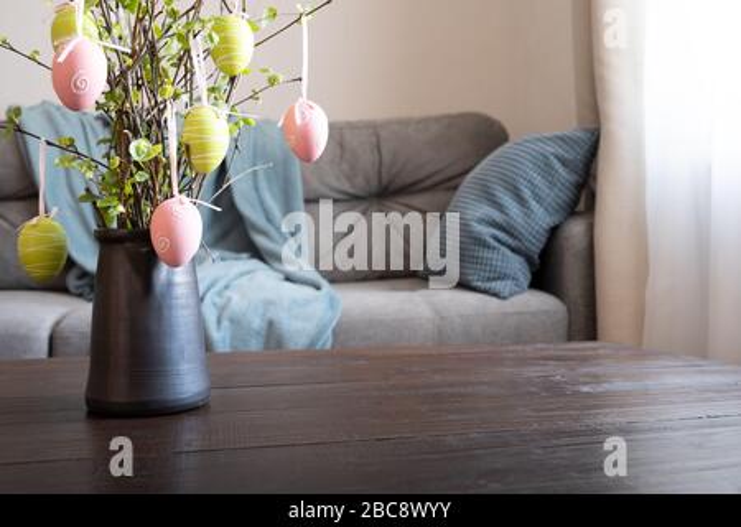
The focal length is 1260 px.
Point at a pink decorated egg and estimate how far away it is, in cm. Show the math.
Position in the image: (79, 74)
Opposite edges: (76, 111), (84, 38)
Apparent size = √((84 − 76)² + (111 − 38)²) = 73 px
Real size ≈ 8.8 cm
Distance from the camera = focal length × real size ÷ apparent size = 1260 × 8.8 ÷ 73 = 151.9 cm
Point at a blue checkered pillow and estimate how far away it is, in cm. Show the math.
Position in the image: (519, 208)
Opposite edges: (466, 285), (573, 130)
Apparent size = √((573 − 466)² + (285 − 130)²) = 188 px
Real size ≈ 47.6 cm
Distance from the camera = focal length × real size ÷ apparent size = 1260 × 47.6 ÷ 188 = 319.0 cm
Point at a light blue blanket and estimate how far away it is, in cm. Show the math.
Position in the image: (231, 237)
Opposite edges: (23, 122), (336, 313)
Apparent size = √((336 − 23)² + (313 − 122)²) = 367 px
Real size ≈ 95.7 cm
Distance from the camera = focal length × real size ÷ apparent size = 1260 × 95.7 ÷ 367 = 328.6 cm
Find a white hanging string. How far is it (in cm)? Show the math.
Position in the image: (173, 149)
Opposite edges: (170, 101), (175, 196)
Apparent size = √((175 − 170)² + (196 − 101)²) = 95 px
Real size ≈ 12.3 cm
Distance from the camera = focal length × real size ÷ apparent size = 1260 × 12.3 ÷ 95 = 163.1 cm
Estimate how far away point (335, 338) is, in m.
2.896
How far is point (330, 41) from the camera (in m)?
4.070
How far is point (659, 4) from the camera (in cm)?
306.0
